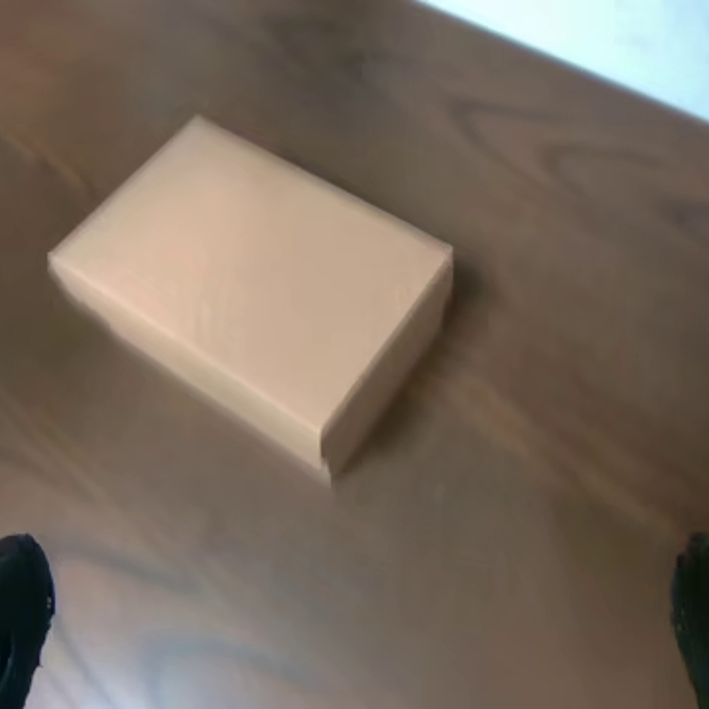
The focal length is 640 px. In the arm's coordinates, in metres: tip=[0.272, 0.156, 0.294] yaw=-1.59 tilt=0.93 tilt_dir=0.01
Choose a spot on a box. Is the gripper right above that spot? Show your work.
Box: pixel (241, 268)
Where the gripper would land: (378, 667)
Gap right in the picture ≈ -0.075 m
Gap up in the picture ≈ 0.200 m
Picture right, in the arm's axes = (cos(yaw), sin(yaw)) = (cos(-1.59), sin(-1.59)) = (-0.019, -1.000)
Picture up, in the arm's axes = (-sin(yaw), cos(yaw)) = (1.000, -0.019)
Move = gap right × picture right + gap up × picture up = -0.075 × (-0.019, -1.000) + 0.200 × (1.000, -0.019) = (0.201, 0.071) m
New position = tip + move = (0.272, 0.156) + (0.201, 0.071) = (0.473, 0.227) m
Distance to move = √(0.201² + 0.071²) = 0.213 m
Lined up (within 0.02 m)? 0.213 ≥ 0.02, so no
